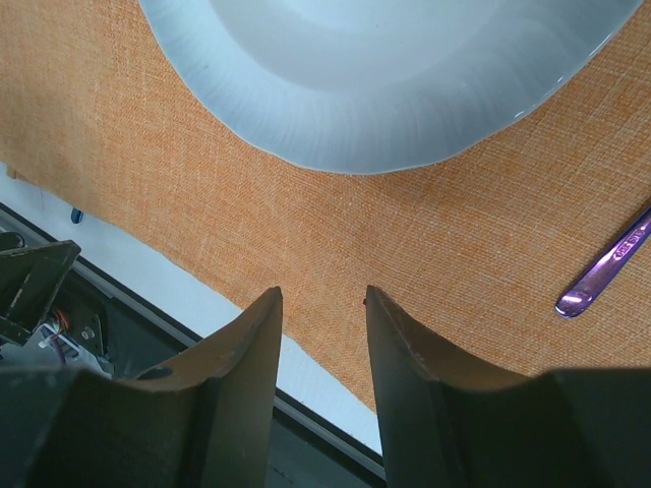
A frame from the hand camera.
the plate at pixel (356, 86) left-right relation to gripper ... Right
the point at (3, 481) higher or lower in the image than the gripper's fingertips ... Lower
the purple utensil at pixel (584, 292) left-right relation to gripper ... Right
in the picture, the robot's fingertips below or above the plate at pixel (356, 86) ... Below
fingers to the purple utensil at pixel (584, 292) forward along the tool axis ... 1.6 cm
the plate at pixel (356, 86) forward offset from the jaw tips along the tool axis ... 7.5 cm
